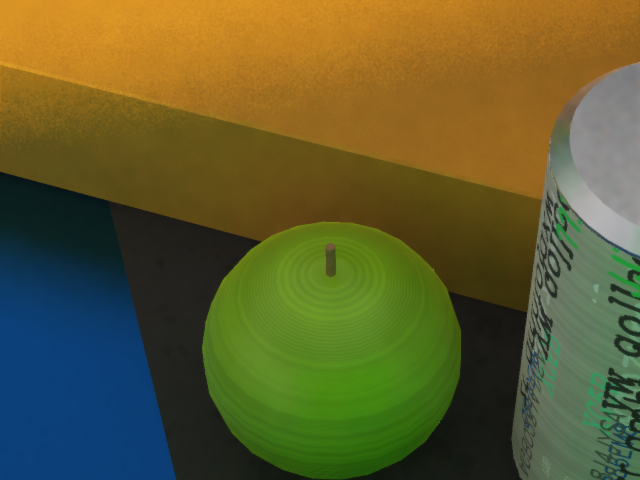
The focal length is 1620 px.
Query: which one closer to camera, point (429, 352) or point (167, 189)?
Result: point (429, 352)
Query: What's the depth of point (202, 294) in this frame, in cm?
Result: 49
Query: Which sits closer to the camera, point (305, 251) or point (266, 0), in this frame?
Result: point (305, 251)
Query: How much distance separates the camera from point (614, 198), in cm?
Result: 35
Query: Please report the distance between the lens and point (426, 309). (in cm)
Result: 41
